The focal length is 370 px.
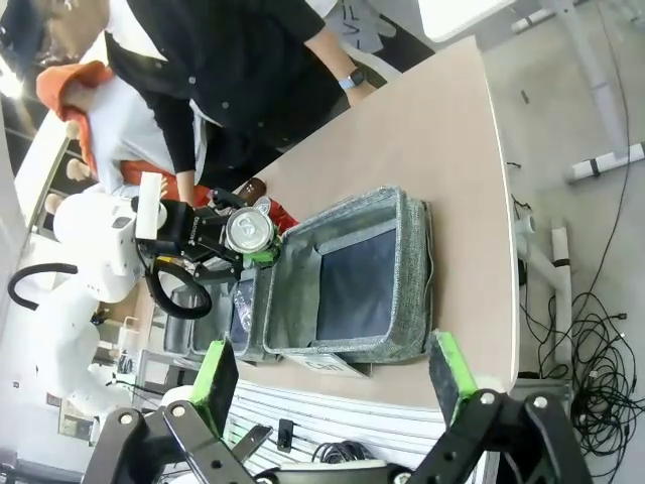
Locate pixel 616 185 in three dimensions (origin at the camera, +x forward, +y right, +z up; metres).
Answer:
(0.941, 0.994, 0.219)

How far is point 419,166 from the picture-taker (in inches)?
21.82

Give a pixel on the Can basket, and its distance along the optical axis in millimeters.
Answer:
[408, 273], 434 millimeters

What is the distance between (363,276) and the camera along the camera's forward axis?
570 millimetres

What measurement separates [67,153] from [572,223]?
607.9 centimetres

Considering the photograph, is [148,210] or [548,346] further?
[548,346]

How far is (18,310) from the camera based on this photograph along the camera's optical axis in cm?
377.7

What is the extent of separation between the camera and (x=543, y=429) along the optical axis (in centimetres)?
8.7

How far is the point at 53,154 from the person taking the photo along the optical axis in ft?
14.195

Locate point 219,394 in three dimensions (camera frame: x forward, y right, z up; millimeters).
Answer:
(126, -39, -54)

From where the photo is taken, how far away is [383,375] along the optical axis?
1.598 feet

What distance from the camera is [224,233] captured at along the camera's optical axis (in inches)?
18.64

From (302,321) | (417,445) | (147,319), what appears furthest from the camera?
(147,319)

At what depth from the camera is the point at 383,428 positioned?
0.614 m

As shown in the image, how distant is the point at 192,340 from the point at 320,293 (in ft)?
1.304

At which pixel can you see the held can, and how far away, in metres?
(250, 232), 0.465 metres

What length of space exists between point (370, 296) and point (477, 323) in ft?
0.600

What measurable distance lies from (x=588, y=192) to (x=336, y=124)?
0.925 metres

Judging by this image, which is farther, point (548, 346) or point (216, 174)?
point (216, 174)
